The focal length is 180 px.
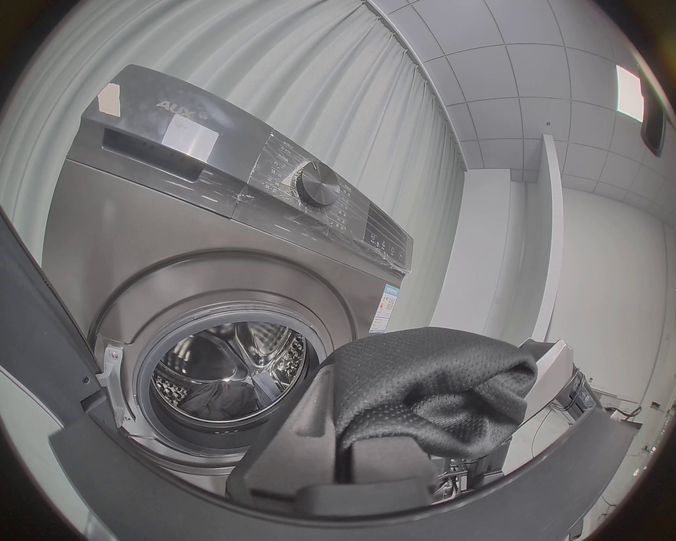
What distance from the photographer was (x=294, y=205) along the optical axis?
20.6 cm

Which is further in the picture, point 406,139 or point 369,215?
point 406,139

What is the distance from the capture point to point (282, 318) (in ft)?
0.792

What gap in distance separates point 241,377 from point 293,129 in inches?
39.88

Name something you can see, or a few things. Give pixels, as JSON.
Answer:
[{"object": "garment", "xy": [429, 386]}]

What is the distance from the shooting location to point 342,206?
25.9 centimetres

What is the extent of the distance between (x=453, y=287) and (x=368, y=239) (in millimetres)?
2408

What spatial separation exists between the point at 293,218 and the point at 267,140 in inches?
3.93

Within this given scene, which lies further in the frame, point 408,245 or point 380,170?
point 380,170

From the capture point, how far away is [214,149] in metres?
0.139

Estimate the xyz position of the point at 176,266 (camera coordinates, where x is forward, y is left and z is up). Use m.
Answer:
(0.153, 0.169, 0.003)

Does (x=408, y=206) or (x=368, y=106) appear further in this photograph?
(x=408, y=206)

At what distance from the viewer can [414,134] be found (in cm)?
128.9

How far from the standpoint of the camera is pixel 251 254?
20.2 cm

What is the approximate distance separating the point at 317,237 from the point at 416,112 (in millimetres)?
1895

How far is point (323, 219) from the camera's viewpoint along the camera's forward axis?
0.236m

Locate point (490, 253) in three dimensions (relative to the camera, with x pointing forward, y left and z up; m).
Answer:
(1.974, -2.019, 0.210)

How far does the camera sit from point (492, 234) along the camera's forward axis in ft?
6.588
